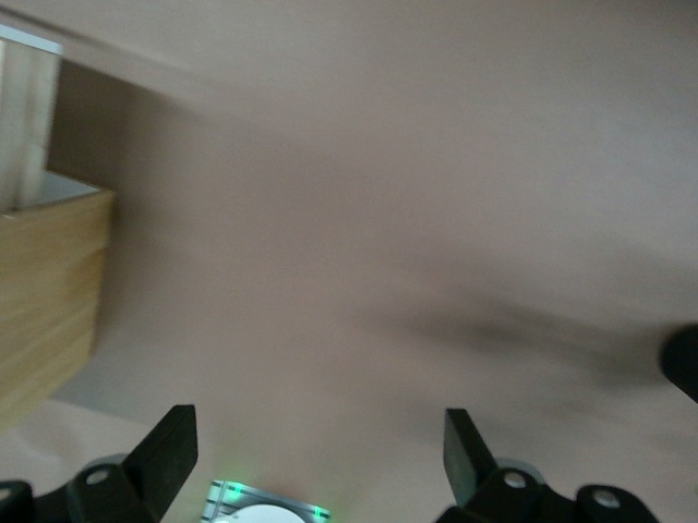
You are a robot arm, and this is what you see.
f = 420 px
Q: Which of the surface at (449, 490) and the surface at (551, 333) is at the greater distance from the camera? Reply in plain English.
A: Given the surface at (449, 490) and the surface at (551, 333), the farther one from the lens is the surface at (449, 490).
Q: Which of the surface at (513, 416) and the surface at (121, 162) is at the greater distance from the camera? Reply in plain English.
A: Given the surface at (513, 416) and the surface at (121, 162), the farther one from the lens is the surface at (513, 416).
Q: Which of the surface at (468, 33) and the surface at (263, 404) is at the greater distance from the camera? Reply in plain English.
A: Given the surface at (468, 33) and the surface at (263, 404), the farther one from the lens is the surface at (263, 404).
Q: what is distance of the surface at (120, 410) to the camera
(in mm) Reply in plain English.
A: The camera sees the surface at (120, 410) at a depth of 627 mm.
